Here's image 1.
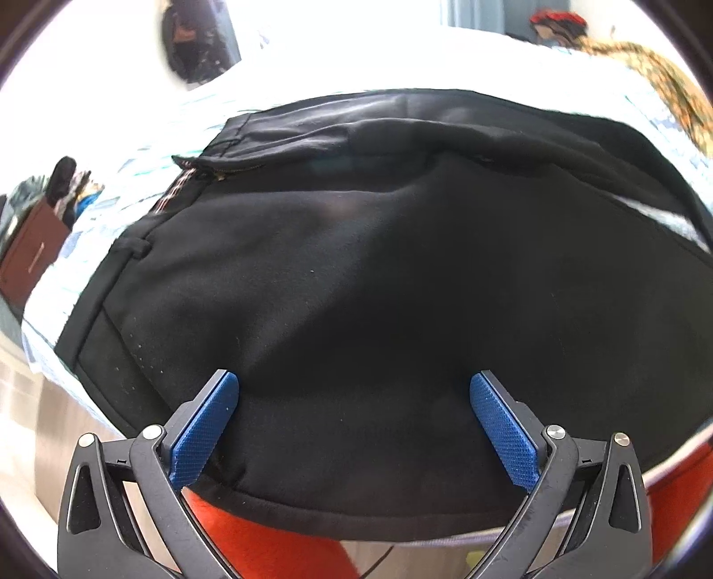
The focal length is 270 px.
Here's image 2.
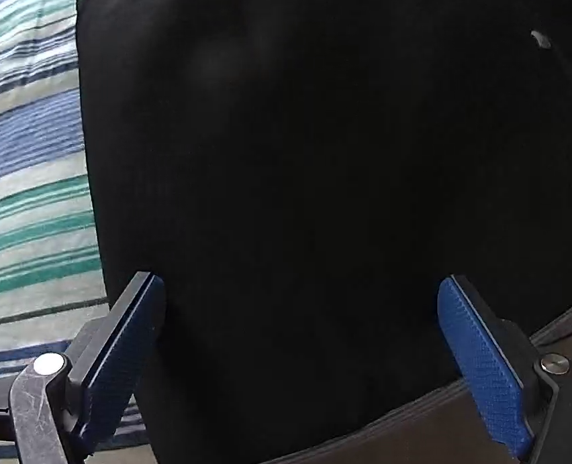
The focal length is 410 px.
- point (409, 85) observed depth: 143 mm
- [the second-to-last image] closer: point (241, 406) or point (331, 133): point (241, 406)
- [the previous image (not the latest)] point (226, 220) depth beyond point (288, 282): 24 mm
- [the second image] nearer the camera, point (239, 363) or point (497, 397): point (497, 397)
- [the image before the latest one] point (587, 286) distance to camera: 110 mm
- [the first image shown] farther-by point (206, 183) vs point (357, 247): 60 mm
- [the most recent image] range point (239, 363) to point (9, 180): 153 mm
